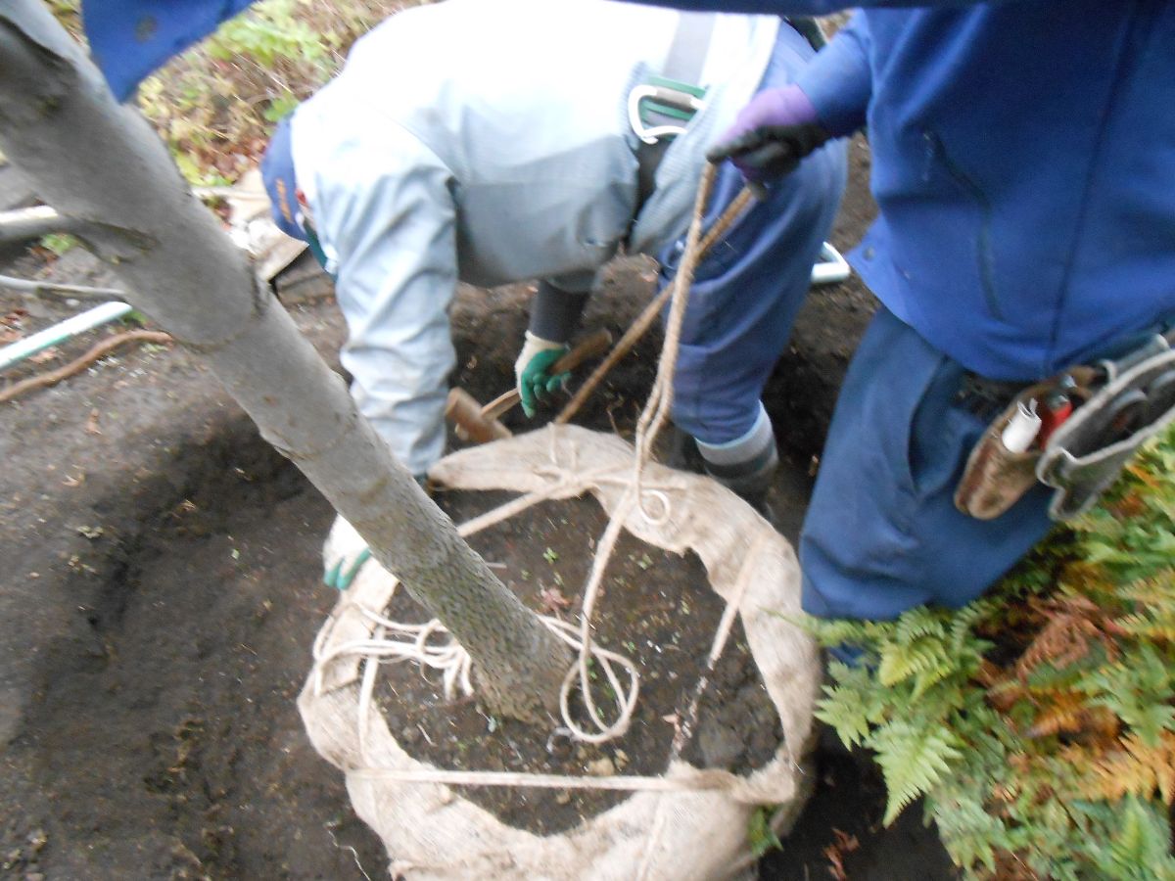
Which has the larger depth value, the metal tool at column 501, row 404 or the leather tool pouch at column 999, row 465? The metal tool is the farther one.
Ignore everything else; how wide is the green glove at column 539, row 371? Around 10 centimetres, I'd say.
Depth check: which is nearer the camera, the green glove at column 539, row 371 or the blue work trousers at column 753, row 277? the blue work trousers
